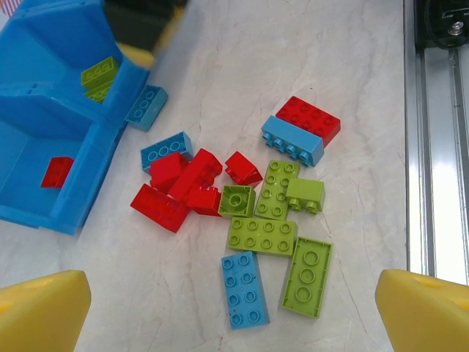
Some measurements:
Cutting away the image from the bottom up, is the blue brick near (x=242, y=274) gone before the green lego near (x=306, y=193)? Answer in JSON. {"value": "yes"}
Someone who gets it right says the green lego near (x=306, y=193) is on which side of the gripper in the camera view, right or left? Answer in JSON. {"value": "right"}
Which direction, left or right, would you tug the green lego near (x=306, y=193) to get it nearer the middle of the image? Answer in JSON. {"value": "left"}
